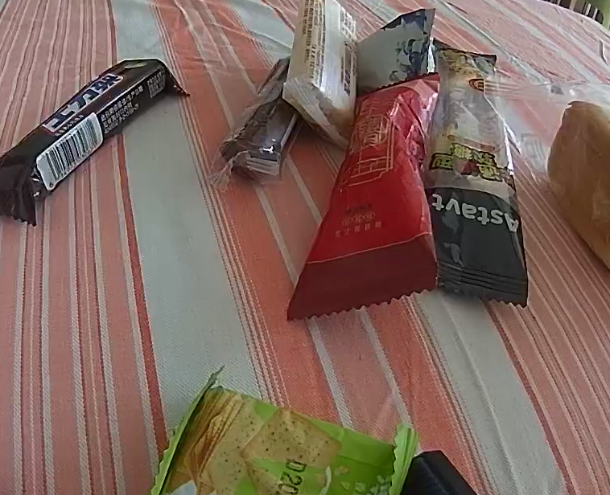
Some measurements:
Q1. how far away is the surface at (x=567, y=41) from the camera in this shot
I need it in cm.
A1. Around 44.6 centimeters.

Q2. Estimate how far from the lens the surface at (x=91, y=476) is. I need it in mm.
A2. It's roughly 97 millimeters from the lens.

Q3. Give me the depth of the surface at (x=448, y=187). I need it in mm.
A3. About 179 millimeters.

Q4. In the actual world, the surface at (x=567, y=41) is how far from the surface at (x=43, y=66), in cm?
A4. I get 49.3 centimeters.

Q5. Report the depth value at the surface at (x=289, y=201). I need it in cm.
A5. It's about 17.4 centimeters away.

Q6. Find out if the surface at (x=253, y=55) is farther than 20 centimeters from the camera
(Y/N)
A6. Y

